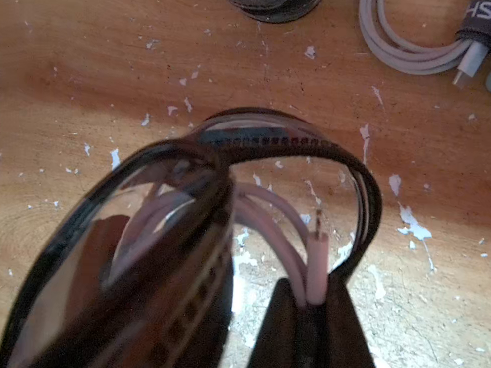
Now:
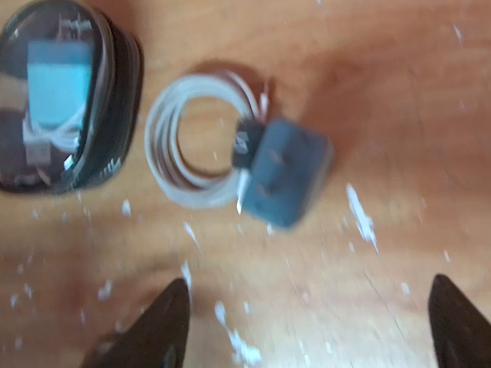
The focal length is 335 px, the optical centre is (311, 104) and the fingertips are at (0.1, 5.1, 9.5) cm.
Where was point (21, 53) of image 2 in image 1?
out of view
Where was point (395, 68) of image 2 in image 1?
out of view
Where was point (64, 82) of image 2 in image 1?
out of view
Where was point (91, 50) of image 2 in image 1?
out of view
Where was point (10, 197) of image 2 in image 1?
[185, 9]
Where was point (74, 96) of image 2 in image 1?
out of view
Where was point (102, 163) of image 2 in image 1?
out of view
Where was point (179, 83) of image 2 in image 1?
out of view
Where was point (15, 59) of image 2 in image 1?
out of view
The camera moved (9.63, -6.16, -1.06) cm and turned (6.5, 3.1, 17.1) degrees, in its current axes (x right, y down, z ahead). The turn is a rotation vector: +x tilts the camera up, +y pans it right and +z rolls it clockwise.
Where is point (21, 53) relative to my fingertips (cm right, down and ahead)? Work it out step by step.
Match in image 1: out of view, so can't triangulate
Depth by eye ≈ 19.7 cm
Right of the camera ≈ -17.1 cm
Down from the camera ≈ -2.8 cm
Offset = (right, down, depth) - fingertips = (-17.1, -2.8, 19.7) - (0.1, 5.1, 9.5) = (-17.2, -7.9, 10.2) cm
Between the fingers? no
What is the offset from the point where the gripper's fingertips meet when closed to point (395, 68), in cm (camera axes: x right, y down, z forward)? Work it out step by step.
Match in image 1: out of view, so can't triangulate
Depth by eye ≈ 18.5 cm
Right of the camera ≈ 4.7 cm
Down from the camera ≈ -1.8 cm
Offset = (right, down, depth) - fingertips = (4.7, -1.8, 18.5) - (0.1, 5.1, 9.5) = (4.6, -6.9, 9.0) cm
Between the fingers? no
